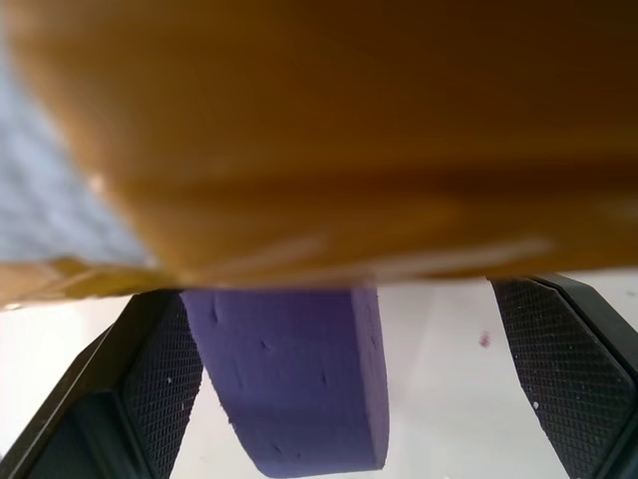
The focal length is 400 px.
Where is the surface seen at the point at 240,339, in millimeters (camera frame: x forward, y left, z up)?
(67, 13, -17)

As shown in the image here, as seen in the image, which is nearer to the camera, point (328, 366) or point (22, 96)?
point (22, 96)

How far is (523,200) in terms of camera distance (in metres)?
0.05

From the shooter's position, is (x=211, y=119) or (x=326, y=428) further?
(x=326, y=428)

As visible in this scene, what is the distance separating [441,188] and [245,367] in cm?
4.5

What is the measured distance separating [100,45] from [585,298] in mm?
83

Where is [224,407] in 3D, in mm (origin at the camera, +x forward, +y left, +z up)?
(72, 17, -30)

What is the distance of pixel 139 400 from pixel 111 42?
0.05 m

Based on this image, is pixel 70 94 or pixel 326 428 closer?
pixel 70 94

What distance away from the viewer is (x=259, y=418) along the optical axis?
0.238 feet

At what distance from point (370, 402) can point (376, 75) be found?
55mm

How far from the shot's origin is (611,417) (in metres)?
0.06

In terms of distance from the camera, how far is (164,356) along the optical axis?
0.236 ft

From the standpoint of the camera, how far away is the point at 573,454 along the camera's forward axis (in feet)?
0.22

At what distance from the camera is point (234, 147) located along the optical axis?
0.151 feet

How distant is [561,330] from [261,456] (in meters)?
0.06

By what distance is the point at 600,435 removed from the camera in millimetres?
62

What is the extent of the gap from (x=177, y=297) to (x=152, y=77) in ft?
0.15

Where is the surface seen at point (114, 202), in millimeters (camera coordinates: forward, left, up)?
(50, 26, 5)

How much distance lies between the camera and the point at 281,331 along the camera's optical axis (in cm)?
6.6

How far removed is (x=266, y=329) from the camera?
0.07 metres
